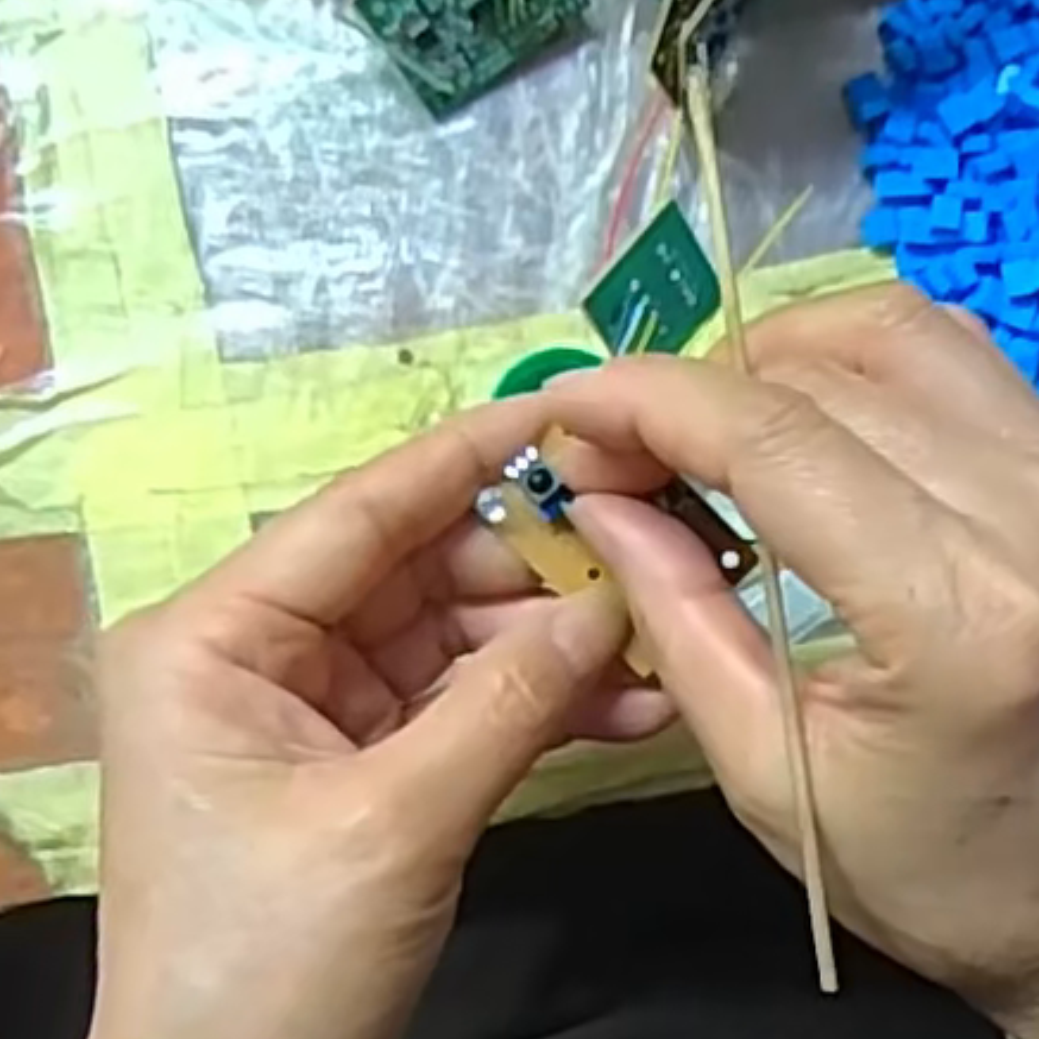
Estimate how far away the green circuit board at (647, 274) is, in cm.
26.9
